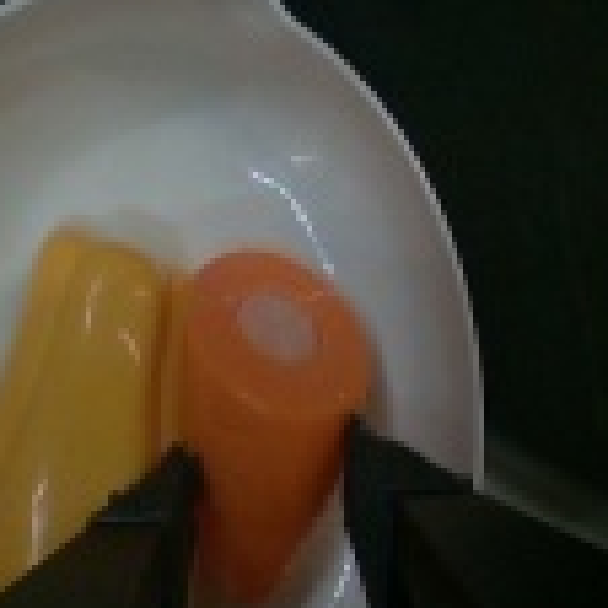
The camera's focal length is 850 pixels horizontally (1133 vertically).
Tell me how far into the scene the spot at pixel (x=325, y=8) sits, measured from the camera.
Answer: approx. 0.178 meters
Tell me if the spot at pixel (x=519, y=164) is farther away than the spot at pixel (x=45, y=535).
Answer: yep
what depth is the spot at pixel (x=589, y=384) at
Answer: approx. 0.184 meters
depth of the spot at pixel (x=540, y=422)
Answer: approx. 0.181 meters
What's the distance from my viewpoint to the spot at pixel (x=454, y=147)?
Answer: approx. 0.181 meters
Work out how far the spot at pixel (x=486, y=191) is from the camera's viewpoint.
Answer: approx. 0.182 meters
